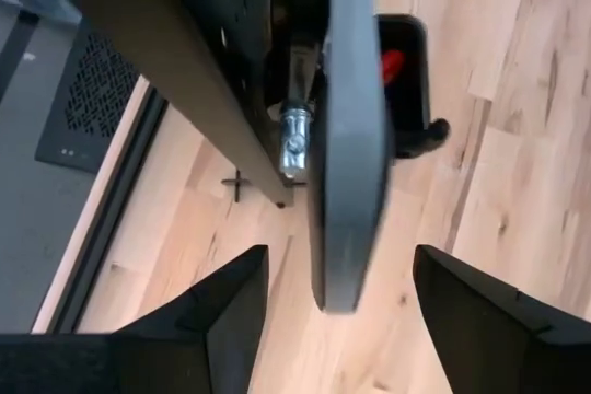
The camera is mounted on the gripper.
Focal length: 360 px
Camera frame vertical offset sign from the gripper's centerline for the grey bar at (346, 164) - up
the grey bar at (346, 164) lateral offset from jaws - left 0.4 centimetres
